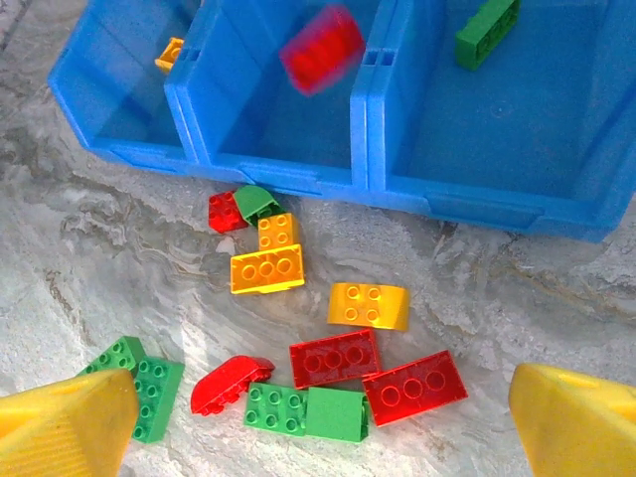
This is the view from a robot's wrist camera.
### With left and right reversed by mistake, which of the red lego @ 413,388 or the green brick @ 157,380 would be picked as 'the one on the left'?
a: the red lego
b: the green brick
a

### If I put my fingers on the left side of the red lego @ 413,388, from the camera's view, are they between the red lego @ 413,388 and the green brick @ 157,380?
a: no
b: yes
b

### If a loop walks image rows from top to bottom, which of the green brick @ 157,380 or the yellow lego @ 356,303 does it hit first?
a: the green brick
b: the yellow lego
b

